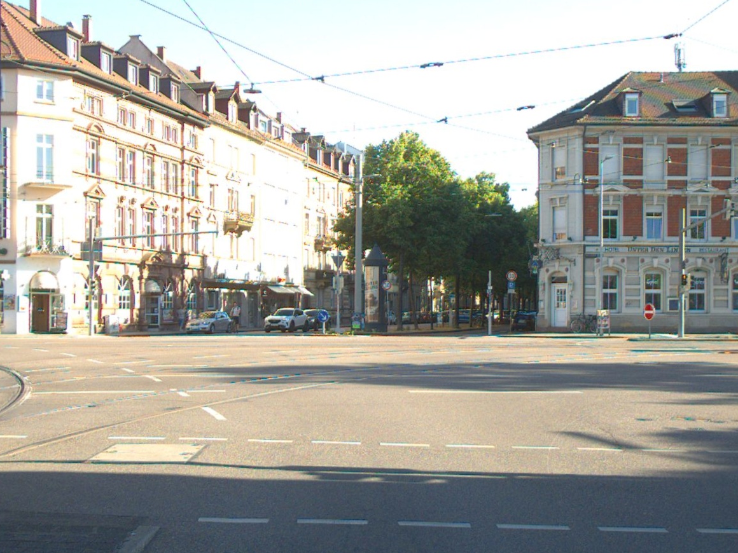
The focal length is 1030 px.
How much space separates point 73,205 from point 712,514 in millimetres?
55616

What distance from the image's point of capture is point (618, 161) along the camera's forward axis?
191 ft

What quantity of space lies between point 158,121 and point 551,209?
2782cm

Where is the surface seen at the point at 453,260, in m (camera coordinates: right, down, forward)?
(6.17, -1.06, 75.11)

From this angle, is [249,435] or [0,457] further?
[249,435]

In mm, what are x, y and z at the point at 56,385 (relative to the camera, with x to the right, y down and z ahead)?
(-5301, 1770, 17411)

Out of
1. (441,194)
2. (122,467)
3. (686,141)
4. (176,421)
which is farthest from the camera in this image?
(441,194)

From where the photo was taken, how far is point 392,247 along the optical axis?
71148 mm

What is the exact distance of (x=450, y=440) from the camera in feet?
36.1

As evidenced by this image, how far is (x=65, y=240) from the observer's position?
192ft

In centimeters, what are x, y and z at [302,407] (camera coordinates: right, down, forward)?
(-91, 170, 1390)

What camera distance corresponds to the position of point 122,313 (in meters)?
65.5

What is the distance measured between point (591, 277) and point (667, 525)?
51.8 m

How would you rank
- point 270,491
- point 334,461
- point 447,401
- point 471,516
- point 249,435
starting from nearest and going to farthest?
point 471,516, point 270,491, point 334,461, point 249,435, point 447,401

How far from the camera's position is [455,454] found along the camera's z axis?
10.1 meters

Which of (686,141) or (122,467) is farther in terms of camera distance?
(686,141)

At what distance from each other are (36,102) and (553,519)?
5546 centimetres

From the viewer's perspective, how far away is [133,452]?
965 centimetres

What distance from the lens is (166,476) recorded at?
27.5ft

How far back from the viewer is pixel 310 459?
953 centimetres

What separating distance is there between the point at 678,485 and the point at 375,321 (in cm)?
5641

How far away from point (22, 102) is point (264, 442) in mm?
51297

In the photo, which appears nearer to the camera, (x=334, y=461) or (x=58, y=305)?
(x=334, y=461)
